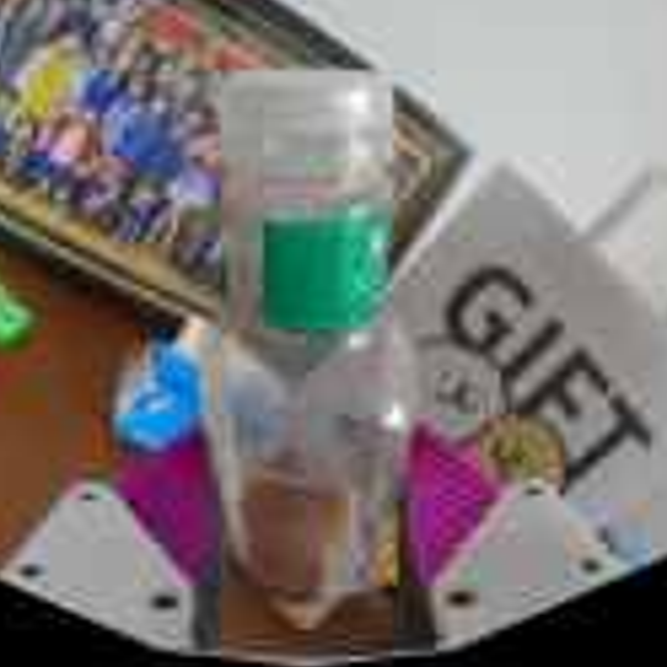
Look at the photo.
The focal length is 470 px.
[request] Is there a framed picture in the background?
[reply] Yes, a framed picture showing a crowd of cartoon characters is behind the bottle.
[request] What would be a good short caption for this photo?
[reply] Gripper around a clear bottle
[request] What's the range from the camera to the point @ (567, 368), in metres? Round it.
[reply] roughly 0.34 m
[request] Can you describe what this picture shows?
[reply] A gripper with purple ribbed fingers is around a clear bottle with a green label, with a framed cartoon group picture and a white item printed with "GIFT" behind it.
